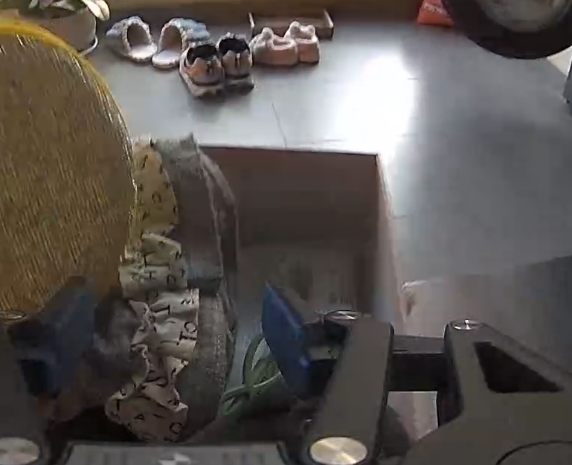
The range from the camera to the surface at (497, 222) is 113 centimetres.
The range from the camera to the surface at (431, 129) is 139 centimetres.
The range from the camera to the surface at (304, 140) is 134 centimetres.
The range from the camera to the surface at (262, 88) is 151 centimetres.
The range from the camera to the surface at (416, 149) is 132 centimetres.
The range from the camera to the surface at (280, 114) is 141 centimetres.
